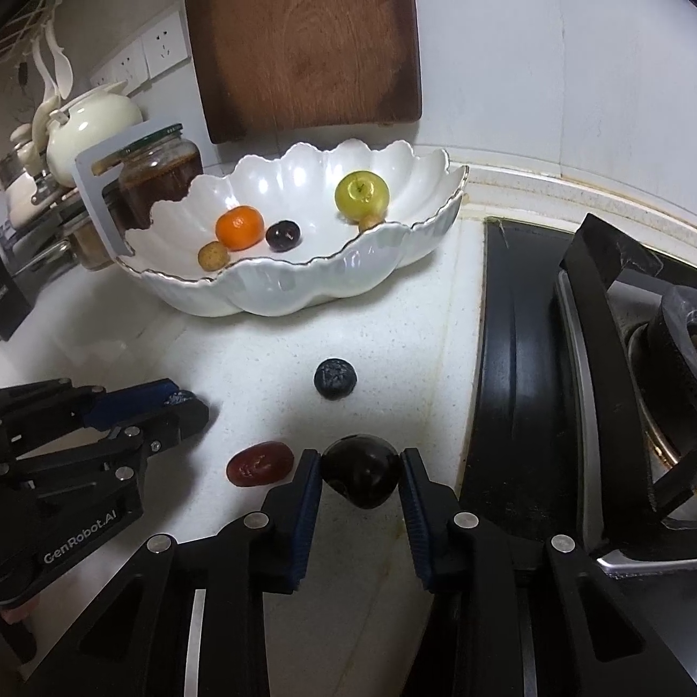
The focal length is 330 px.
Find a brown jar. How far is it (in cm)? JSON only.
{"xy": [162, 163], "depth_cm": 24.9}
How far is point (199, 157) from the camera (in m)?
0.285
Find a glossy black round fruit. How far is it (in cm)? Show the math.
Location: (362, 468)
Edge pixels: (332, 444), (393, 490)
Size in the image = √((393 − 332)² + (490 − 444)²) = 76 px
Actual size ≈ 2.7 cm
Depth = focal length × actual size ÷ size in the image = 330 × 2.7 ÷ 76 = 11.7 cm
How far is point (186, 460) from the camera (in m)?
0.153
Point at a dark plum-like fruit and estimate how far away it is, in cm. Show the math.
Location: (335, 378)
Edge pixels: (315, 387), (354, 370)
Size in the image = √((354 − 315)² + (387 − 370)²) = 43 px
Actual size ≈ 2.1 cm
Depth = focal length × actual size ÷ size in the image = 330 × 2.1 ÷ 43 = 16.1 cm
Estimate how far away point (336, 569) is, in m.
0.115
